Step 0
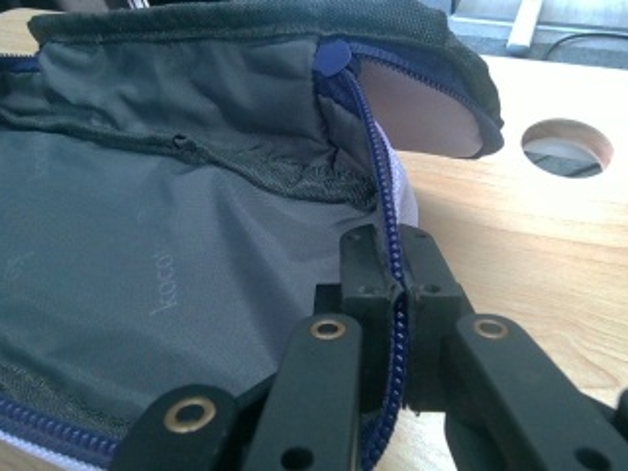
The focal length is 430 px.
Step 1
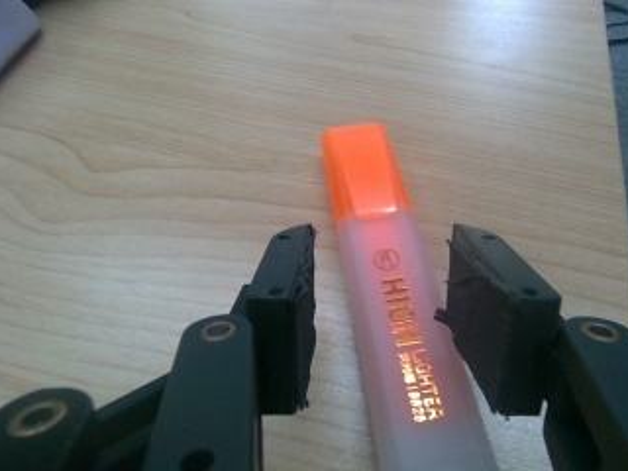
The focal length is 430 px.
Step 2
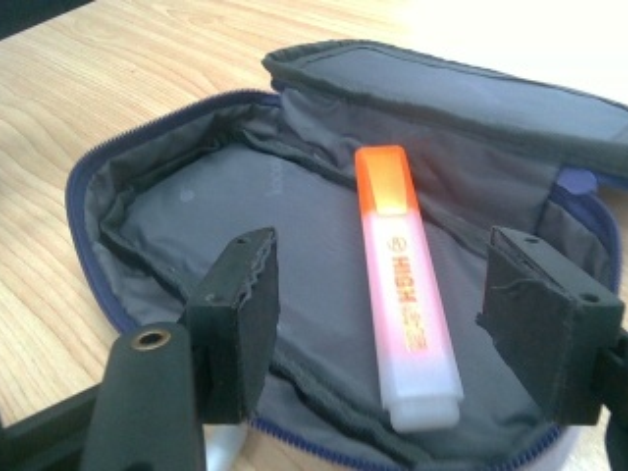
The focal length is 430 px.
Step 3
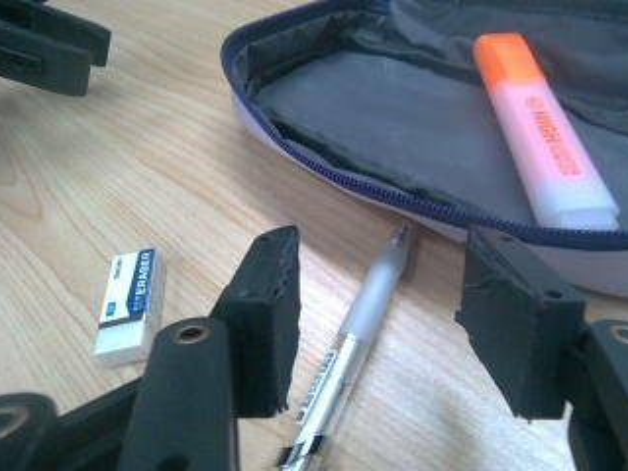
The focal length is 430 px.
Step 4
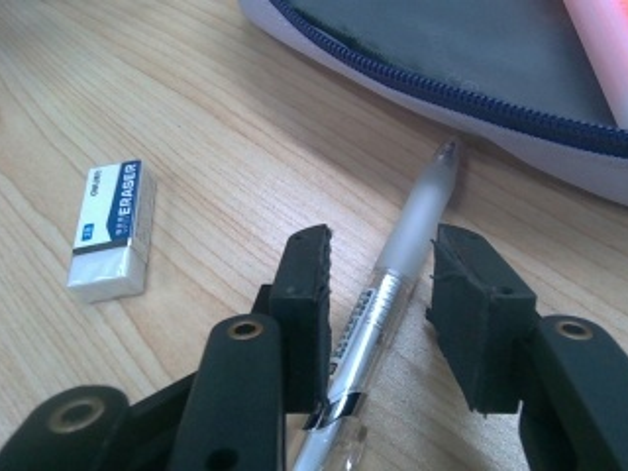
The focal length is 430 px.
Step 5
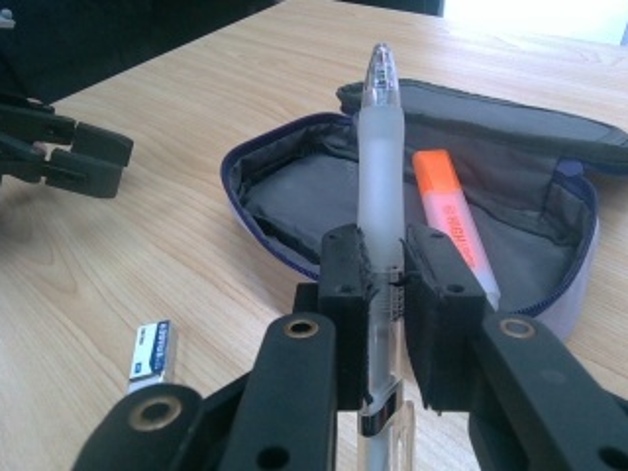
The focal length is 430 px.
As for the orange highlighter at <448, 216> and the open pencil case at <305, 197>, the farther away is the open pencil case.
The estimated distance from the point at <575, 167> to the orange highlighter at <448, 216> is 76 mm.
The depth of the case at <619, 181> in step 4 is 102 mm.
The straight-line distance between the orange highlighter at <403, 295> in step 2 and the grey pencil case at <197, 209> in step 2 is 116 mm.
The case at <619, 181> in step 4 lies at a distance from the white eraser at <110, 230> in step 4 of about 139 mm.
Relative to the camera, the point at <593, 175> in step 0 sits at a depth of 222 mm.
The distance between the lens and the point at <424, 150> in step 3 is 190 mm.
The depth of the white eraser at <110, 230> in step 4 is 127 mm.
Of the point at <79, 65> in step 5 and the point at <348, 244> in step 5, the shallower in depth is the point at <348, 244> in step 5.
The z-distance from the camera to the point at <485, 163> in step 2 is 174 mm.
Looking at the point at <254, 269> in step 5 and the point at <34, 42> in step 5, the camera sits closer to the point at <254, 269> in step 5.
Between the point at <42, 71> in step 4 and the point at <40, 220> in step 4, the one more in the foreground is the point at <40, 220> in step 4.
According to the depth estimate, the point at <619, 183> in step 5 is 267 mm from the camera.
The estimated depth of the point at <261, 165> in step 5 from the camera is 303 mm.
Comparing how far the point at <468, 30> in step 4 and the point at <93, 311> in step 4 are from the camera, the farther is the point at <468, 30> in step 4.
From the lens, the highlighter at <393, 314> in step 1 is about 89 mm away.
